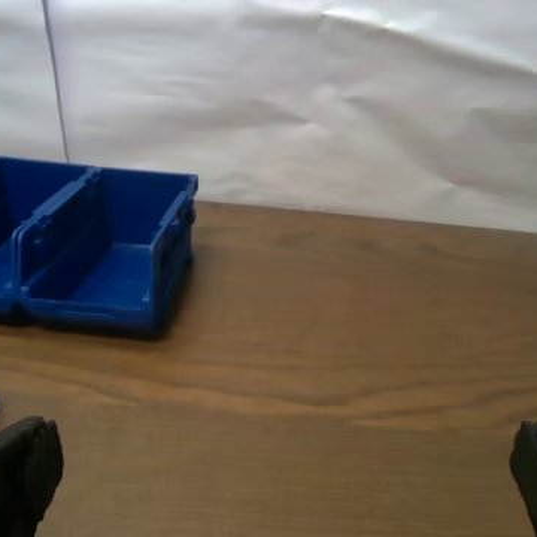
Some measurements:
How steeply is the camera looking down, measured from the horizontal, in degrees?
30
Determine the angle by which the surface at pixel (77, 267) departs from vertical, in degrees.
2
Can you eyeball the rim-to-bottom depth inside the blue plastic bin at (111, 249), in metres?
0.081
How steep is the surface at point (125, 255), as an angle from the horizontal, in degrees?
2
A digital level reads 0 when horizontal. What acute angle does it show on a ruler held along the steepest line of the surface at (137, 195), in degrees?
87
